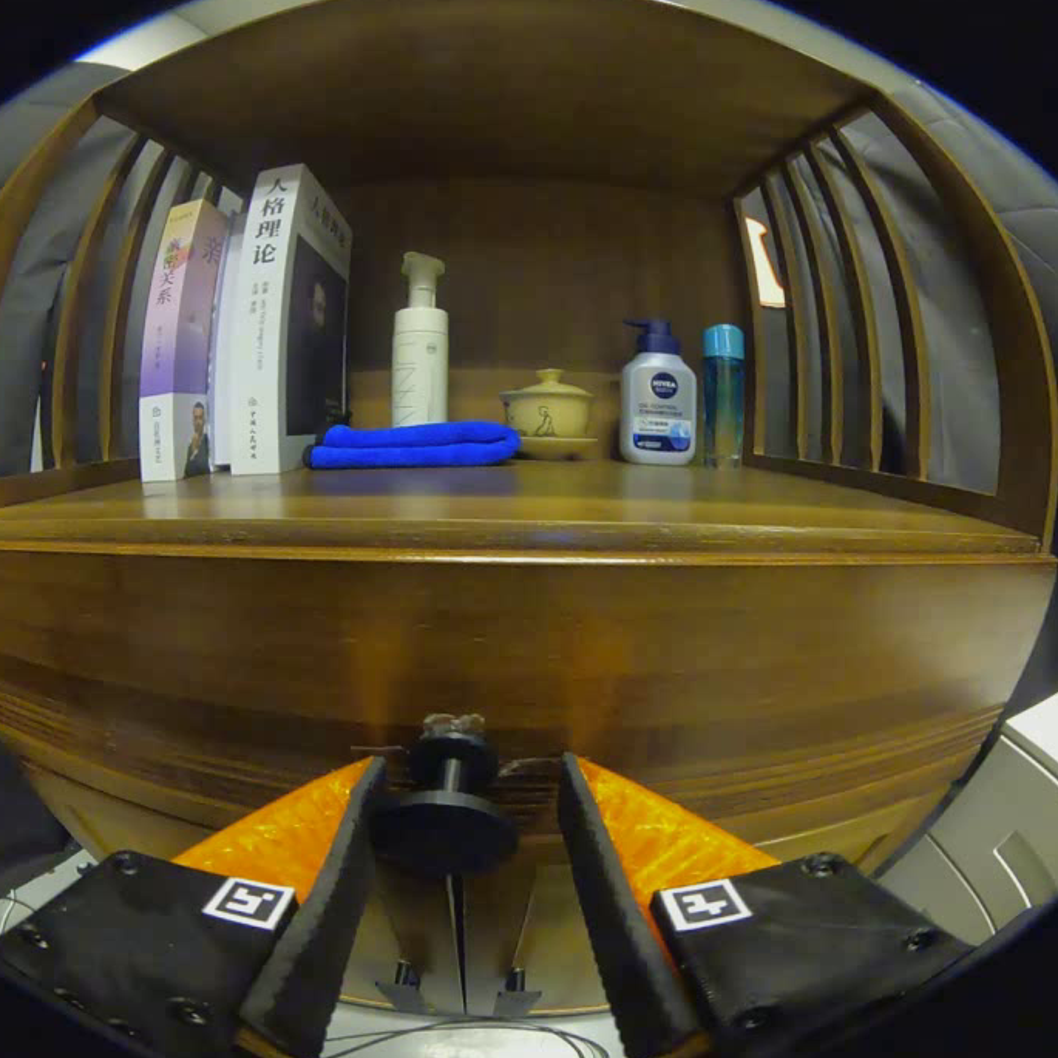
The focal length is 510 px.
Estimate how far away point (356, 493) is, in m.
0.197
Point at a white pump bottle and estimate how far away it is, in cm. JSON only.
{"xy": [422, 318], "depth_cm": 34.0}
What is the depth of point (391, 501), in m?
0.174
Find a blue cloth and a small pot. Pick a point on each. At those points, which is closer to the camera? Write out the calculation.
Blue cloth: at (444, 442), depth ≈ 32.3 cm
Small pot: at (545, 411), depth ≈ 37.0 cm
Depths: 32.3 < 37.0
Answer: blue cloth
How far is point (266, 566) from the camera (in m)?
0.135
